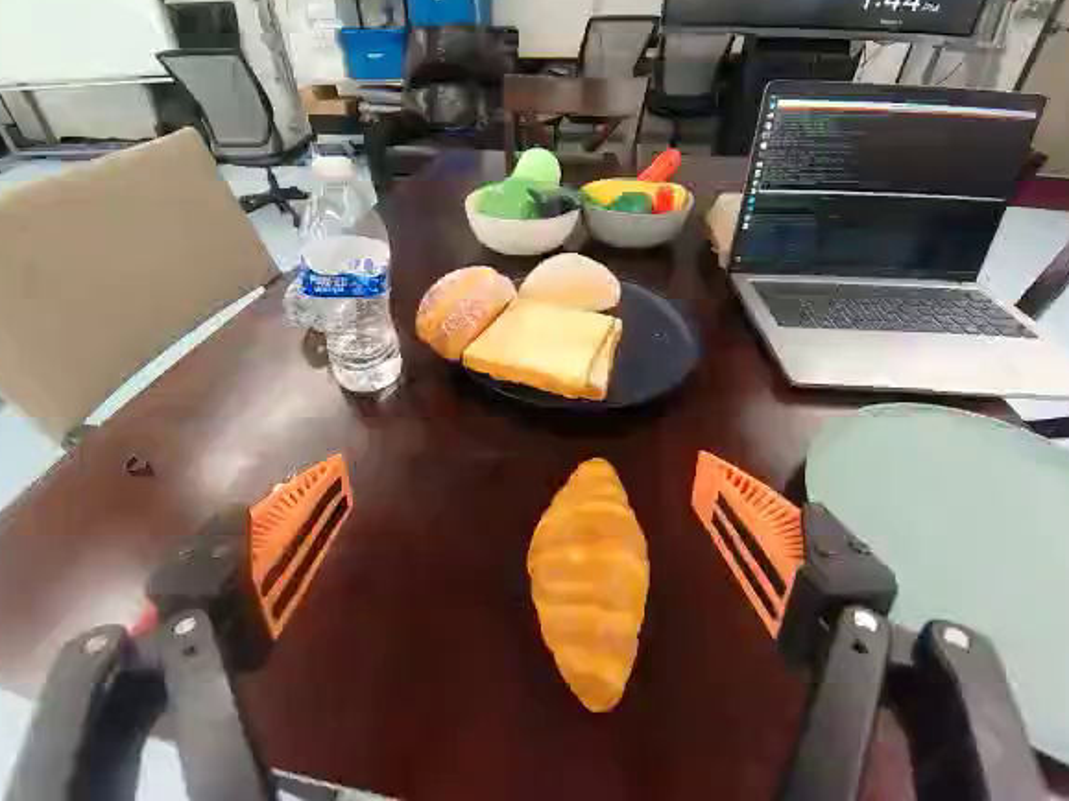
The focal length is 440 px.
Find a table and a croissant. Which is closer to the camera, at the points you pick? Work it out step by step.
Table: at (440, 561), depth ≈ 27.1 cm
Croissant: at (591, 585), depth ≈ 22.1 cm
Compare the depths: 22.1 < 27.1
Closer: croissant
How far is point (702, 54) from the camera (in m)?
2.884
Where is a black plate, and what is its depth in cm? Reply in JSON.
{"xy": [665, 357], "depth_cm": 42.4}
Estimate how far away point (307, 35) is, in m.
2.822
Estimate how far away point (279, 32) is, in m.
3.177
